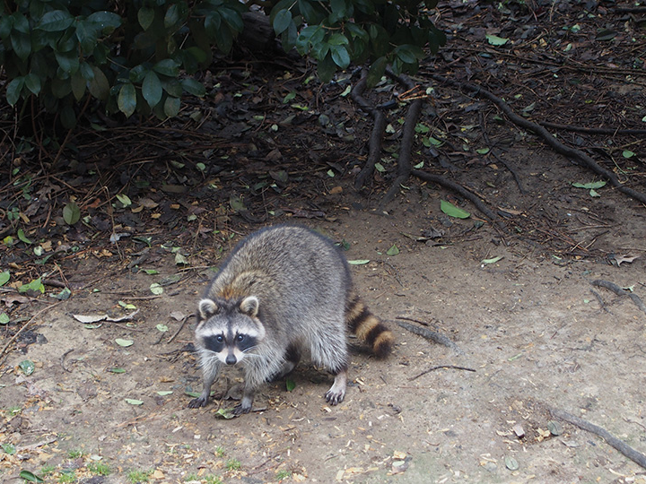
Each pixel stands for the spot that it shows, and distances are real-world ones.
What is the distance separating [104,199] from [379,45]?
249cm

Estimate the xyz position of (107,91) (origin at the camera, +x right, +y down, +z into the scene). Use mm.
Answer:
(-1407, -981, 4372)

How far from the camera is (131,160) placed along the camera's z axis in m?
5.63

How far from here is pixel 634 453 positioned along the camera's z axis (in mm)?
3036

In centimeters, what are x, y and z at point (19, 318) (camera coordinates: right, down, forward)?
(-187, 47, 415)

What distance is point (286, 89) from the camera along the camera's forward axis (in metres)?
7.01

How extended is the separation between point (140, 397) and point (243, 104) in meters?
3.82

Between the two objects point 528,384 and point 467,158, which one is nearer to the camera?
point 528,384

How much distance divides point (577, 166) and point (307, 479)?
4.07 meters

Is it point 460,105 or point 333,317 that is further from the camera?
point 460,105

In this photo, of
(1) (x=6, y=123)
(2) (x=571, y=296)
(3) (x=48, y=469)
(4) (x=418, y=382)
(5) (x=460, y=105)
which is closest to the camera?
(3) (x=48, y=469)

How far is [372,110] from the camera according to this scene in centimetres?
656

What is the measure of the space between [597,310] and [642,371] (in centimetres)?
64

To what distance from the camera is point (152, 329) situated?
4.20 metres

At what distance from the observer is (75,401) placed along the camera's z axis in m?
3.57

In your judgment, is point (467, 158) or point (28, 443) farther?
point (467, 158)

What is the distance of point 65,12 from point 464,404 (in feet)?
10.2

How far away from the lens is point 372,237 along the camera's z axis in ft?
17.1

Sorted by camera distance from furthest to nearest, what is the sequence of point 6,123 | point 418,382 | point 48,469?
point 6,123, point 418,382, point 48,469

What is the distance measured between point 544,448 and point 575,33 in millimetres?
5760

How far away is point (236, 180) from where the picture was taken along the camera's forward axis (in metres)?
5.73

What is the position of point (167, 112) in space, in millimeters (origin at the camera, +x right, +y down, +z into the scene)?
(-1008, -841, 4328)

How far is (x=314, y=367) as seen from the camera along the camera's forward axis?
4205mm
